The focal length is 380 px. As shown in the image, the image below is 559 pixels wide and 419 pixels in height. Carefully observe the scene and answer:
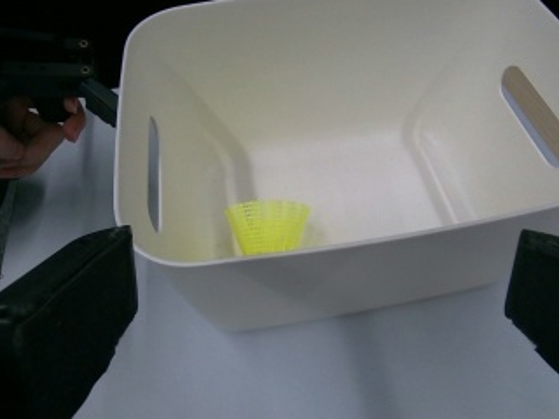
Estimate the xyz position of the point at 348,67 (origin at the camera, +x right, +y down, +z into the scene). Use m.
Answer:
(0.056, -0.116, 0.308)

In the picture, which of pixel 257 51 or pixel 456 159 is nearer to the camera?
pixel 257 51

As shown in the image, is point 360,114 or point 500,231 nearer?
point 500,231

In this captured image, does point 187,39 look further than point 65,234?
No

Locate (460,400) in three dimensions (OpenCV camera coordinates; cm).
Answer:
(12.3, 13.0, 25.5)

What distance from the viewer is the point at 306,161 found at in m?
0.356

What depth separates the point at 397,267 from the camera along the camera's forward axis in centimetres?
19.3

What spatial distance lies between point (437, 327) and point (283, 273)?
170 millimetres

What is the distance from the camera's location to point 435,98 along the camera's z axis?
1.099 feet

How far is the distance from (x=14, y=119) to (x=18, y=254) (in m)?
0.115

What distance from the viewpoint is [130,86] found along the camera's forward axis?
21.7 cm

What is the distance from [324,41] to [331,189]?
0.123 metres

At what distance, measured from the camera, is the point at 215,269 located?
0.156 m

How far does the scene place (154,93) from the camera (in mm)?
253

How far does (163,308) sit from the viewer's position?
29.4 cm

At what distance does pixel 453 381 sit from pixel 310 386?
0.100 m

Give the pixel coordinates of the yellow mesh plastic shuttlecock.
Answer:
(268,226)

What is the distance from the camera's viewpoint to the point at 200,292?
183 mm
